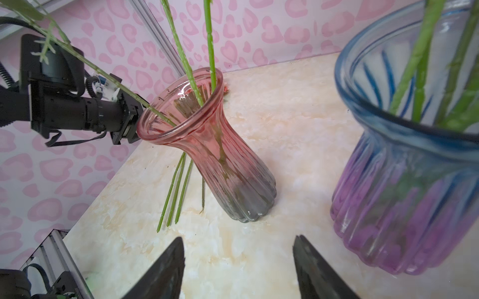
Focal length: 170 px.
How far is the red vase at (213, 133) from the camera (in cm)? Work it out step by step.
Actual size: about 20.7 cm
Edge pixels: (164, 90), (275, 188)
Size in the image = sqrt((275 - 164)^2 + (188 - 90)^2) = 148 px
Distance from the camera = focal length * actual size / size in the image = 170 * 20.7 / 148 = 23.8 cm
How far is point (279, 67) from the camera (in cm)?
53.5
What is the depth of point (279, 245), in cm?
25.2
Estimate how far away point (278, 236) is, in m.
0.258
